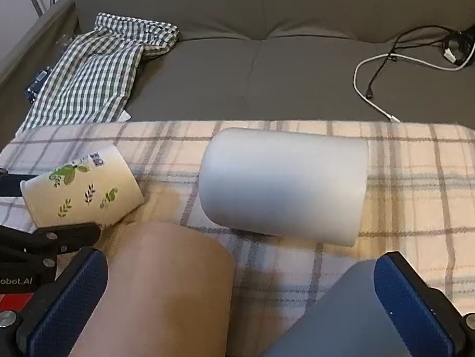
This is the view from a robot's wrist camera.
**In image pixels, stepping by dx = x of the white cup seen at x=284, y=185 minus x of the brown paper cup seen at x=165, y=309 moves you which way, left or right?**
Right

**Were the brown paper cup seen at x=165, y=309 and the white cup seen at x=284, y=185 swapped, would the camera then see the white cup seen at x=284, y=185 to the left or right of the brown paper cup seen at x=165, y=309?**
Left

